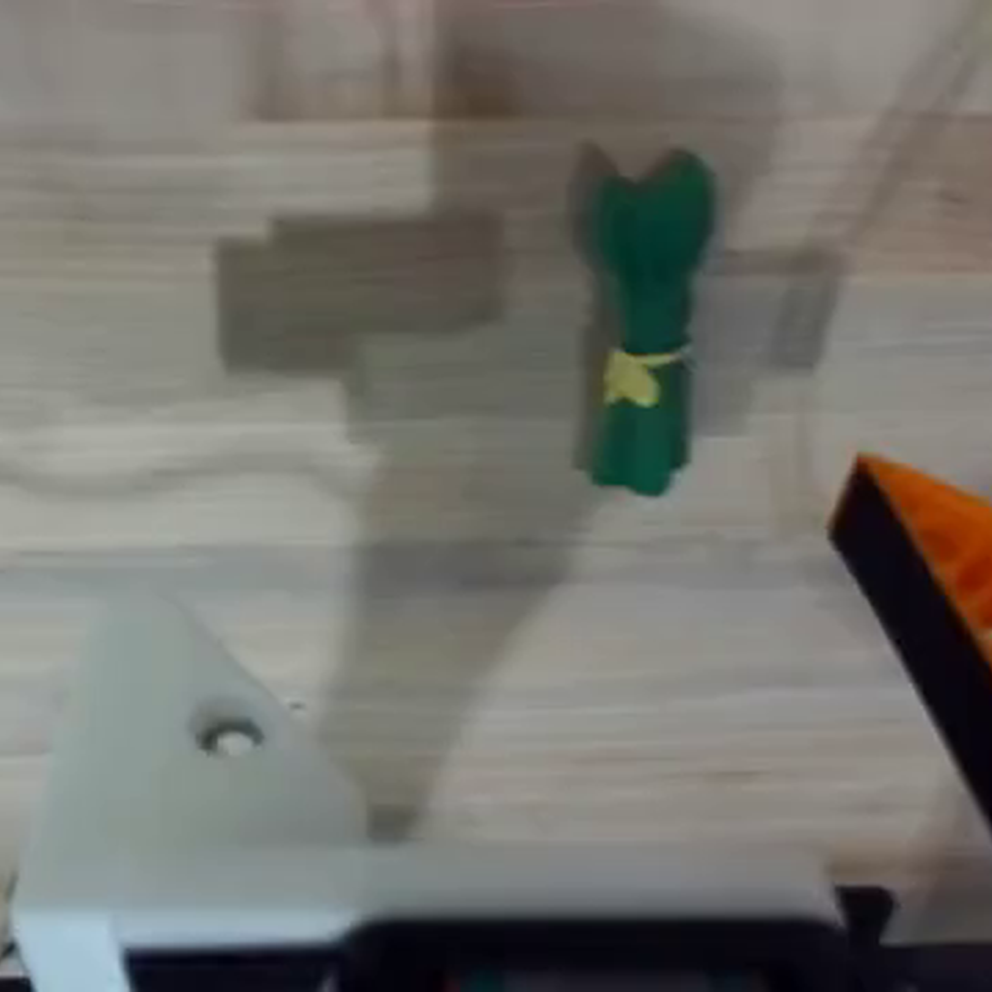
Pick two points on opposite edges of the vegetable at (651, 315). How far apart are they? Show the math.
Physical size: about 9.2 cm
Edges: (651, 174), (651, 494)
Apparent size = 494 - 174 = 320 px
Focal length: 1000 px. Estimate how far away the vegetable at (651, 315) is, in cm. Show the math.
Depth = focal length * physical size / apparent size = 1000 * 9.2 / 320 = 28.8 cm
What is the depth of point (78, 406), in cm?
31.5
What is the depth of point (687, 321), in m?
0.288
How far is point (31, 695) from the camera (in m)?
0.352
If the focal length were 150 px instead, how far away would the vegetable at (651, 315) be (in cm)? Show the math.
Depth = focal length * physical size / apparent size = 150 * 9.2 / 320 = 4.3 cm
